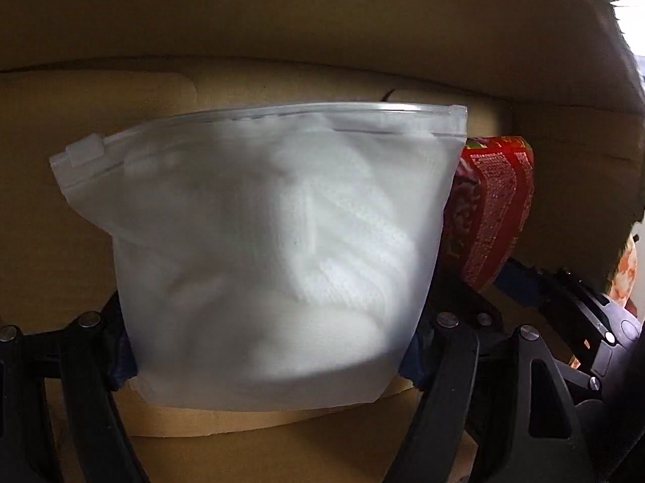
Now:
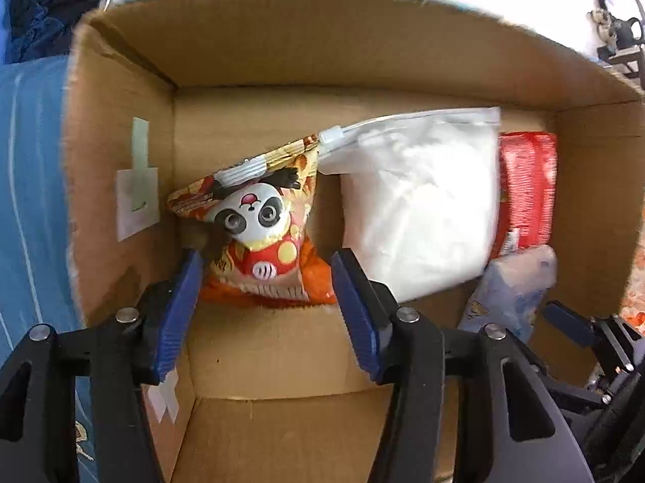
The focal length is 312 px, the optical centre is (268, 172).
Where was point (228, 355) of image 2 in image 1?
hidden
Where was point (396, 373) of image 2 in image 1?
on the gripper
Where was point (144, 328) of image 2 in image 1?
on the gripper
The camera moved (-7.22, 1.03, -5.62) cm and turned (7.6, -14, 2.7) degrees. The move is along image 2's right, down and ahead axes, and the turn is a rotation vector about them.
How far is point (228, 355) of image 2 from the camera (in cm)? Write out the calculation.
Same point in image 1: hidden, so can't triangulate
Estimated depth ≈ 19.4 cm
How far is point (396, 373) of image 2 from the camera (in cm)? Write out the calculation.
Same point in image 1: it moves with the camera, so can't triangulate
Estimated depth ≈ 6.0 cm
